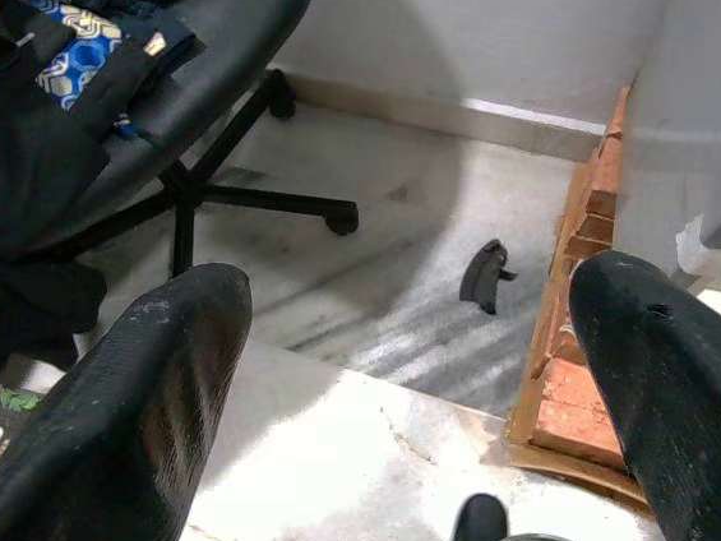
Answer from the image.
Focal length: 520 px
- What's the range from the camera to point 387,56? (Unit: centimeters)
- 87.6 cm
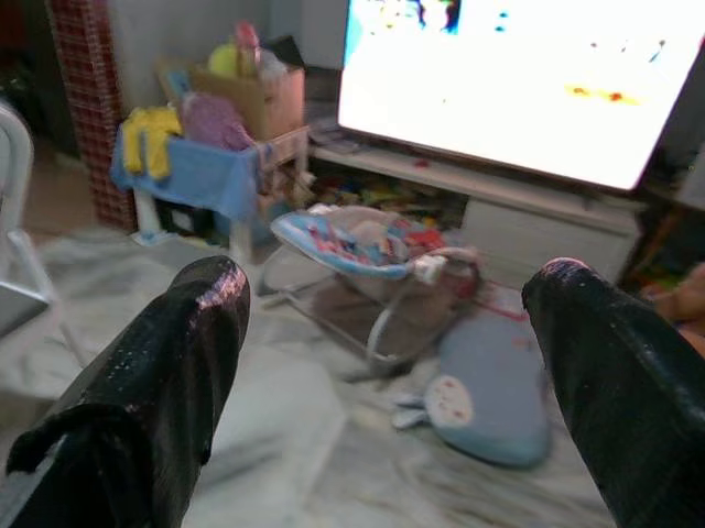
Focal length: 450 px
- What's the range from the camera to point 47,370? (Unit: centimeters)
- 105.3 cm
